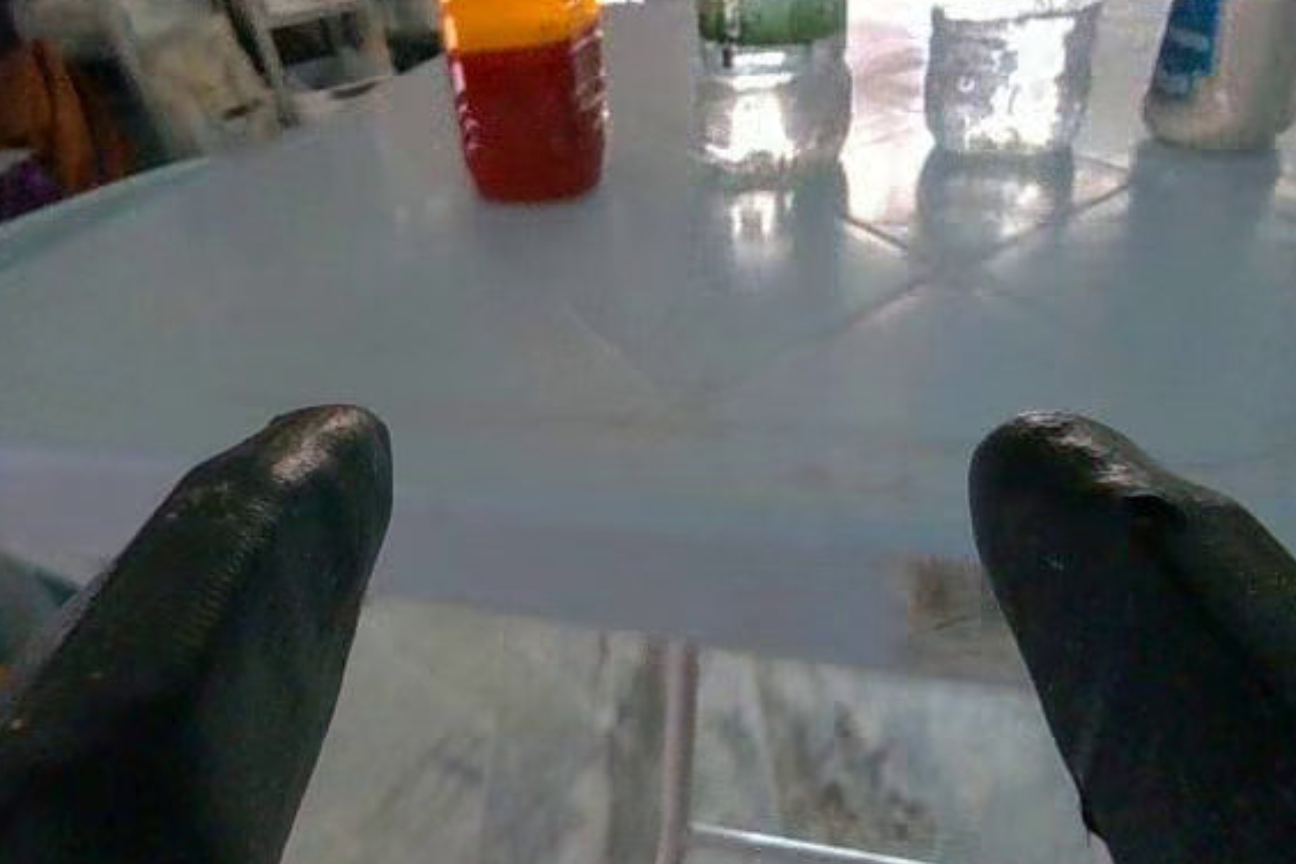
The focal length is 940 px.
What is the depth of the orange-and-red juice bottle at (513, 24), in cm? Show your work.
True size ≈ 6.1 cm
Opposite edges: (444, 35), (601, 11)
Apparent size = sqrt((601 - 444)^2 + (35 - 11)^2) = 159 px
Depth = focal length * true size / apparent size = 940 * 6.1 / 159 = 36.1 cm
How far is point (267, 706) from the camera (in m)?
0.069
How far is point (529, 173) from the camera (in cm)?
36.3
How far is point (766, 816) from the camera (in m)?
0.925
